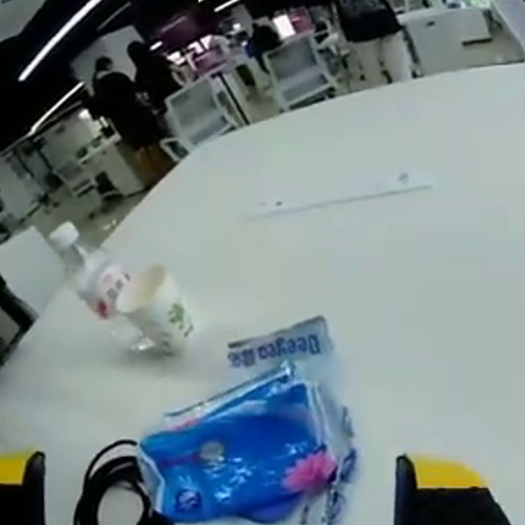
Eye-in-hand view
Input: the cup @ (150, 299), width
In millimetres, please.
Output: 58 mm.
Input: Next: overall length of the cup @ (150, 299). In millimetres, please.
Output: 93 mm.
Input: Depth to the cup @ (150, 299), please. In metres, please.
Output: 0.38 m.
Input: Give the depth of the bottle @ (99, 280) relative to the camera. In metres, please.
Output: 0.40 m.
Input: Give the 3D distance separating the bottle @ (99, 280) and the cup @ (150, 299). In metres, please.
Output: 0.07 m.
